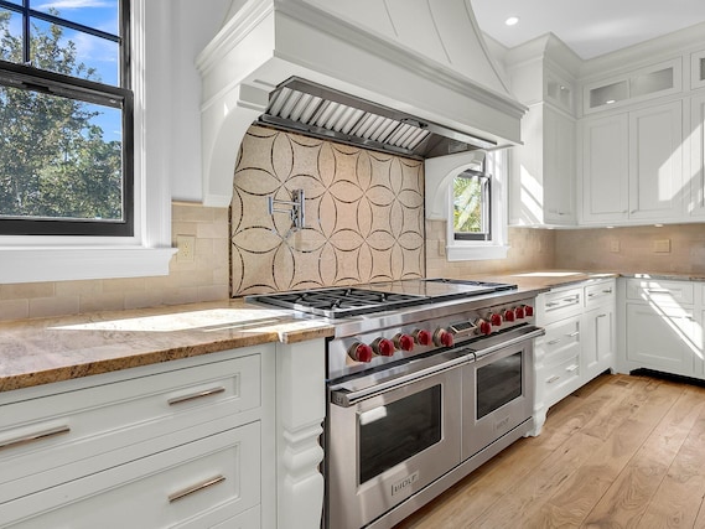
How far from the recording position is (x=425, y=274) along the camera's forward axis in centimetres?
288

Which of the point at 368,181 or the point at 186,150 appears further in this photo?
the point at 368,181

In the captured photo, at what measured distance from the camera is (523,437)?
242 centimetres

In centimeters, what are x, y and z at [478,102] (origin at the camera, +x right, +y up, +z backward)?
(63, 81, -214)

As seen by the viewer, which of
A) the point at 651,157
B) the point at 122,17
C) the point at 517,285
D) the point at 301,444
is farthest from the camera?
the point at 651,157

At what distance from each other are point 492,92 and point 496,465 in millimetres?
1879

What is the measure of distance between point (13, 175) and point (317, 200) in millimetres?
1249

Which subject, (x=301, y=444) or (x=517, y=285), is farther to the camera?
(x=517, y=285)

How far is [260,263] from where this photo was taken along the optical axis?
201 cm

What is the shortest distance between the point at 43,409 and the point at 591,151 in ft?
14.1

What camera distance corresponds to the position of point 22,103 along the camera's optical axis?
1477mm

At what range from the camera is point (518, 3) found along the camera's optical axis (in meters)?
2.84

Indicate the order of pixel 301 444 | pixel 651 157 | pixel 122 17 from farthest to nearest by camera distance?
1. pixel 651 157
2. pixel 122 17
3. pixel 301 444

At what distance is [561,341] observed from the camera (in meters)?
2.78

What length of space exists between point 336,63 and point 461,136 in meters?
0.97

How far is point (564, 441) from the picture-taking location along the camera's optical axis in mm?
2375

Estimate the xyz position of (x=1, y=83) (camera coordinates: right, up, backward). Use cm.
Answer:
(-117, 61, -142)

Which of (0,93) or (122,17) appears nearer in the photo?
(0,93)

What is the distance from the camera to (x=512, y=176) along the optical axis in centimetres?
369

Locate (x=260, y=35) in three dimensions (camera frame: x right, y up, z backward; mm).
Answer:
(-299, 747, -1386)

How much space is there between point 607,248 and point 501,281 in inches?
85.4

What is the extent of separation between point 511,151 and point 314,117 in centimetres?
223

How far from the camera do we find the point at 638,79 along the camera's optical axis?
361 centimetres
